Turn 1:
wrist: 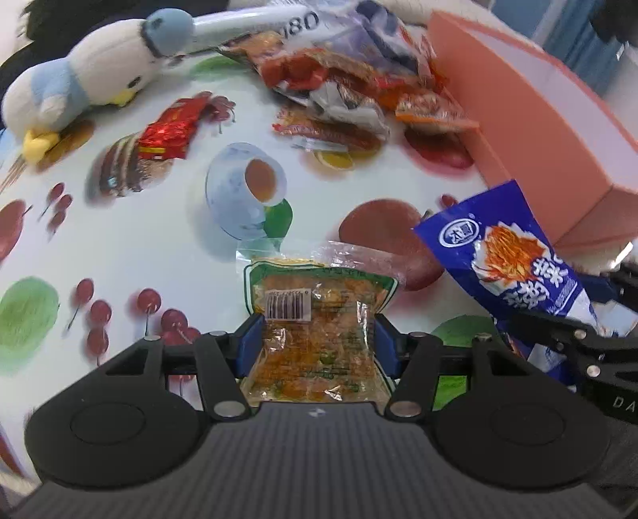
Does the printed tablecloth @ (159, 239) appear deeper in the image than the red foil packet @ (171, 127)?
No

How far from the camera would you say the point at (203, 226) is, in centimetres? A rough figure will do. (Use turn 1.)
21 centimetres

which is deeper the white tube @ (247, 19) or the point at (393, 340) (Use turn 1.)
The white tube @ (247, 19)

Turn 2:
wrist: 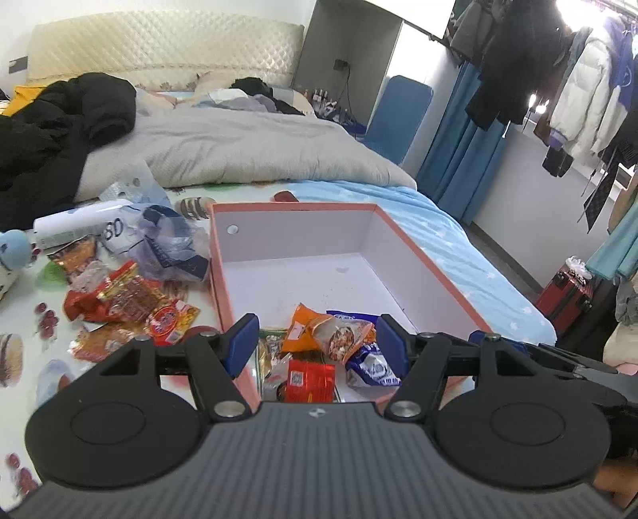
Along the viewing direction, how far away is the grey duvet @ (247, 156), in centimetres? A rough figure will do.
71 centimetres

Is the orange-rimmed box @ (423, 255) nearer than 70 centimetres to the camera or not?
Yes

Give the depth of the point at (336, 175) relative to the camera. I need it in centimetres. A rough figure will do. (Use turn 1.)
25 centimetres

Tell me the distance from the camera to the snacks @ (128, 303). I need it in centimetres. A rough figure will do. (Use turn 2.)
34 centimetres

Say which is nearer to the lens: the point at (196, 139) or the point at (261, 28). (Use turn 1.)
The point at (196, 139)

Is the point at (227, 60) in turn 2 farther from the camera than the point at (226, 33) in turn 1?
Yes

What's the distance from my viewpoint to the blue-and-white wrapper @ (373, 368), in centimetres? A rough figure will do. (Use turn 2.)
34 centimetres

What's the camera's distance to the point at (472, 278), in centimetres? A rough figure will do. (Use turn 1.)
15 centimetres

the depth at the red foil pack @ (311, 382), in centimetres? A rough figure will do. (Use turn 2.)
29 centimetres

